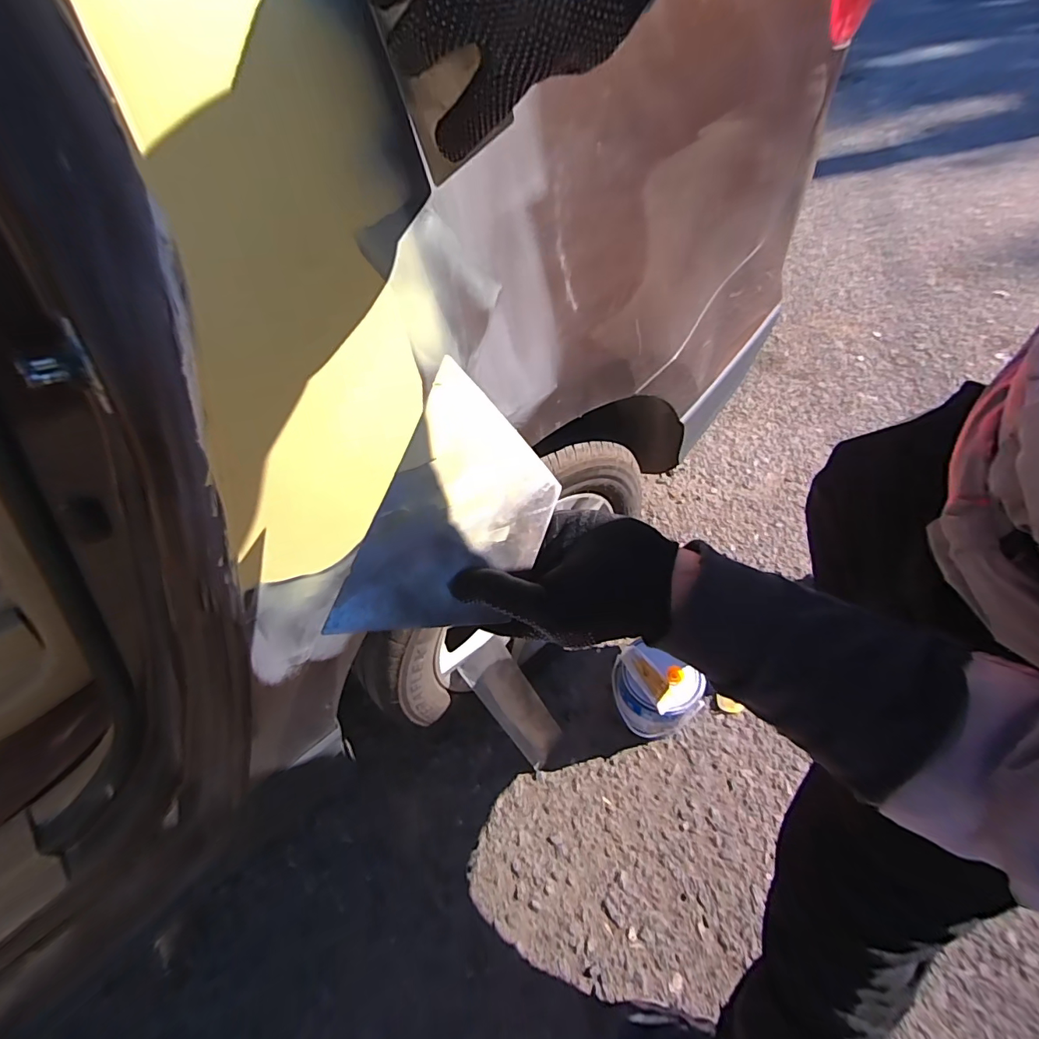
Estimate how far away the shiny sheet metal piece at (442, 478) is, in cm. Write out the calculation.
Edge pixels: (450, 356), (326, 635)
Actual size ≈ 19.8 cm
Size in pixels = √((450 - 326)² + (635 - 356)²) = 305 px
Focal length ≈ 480 px
Depth = focal length · actual size / size in pixels = 480 · 19.8 / 305 = 31.2 cm
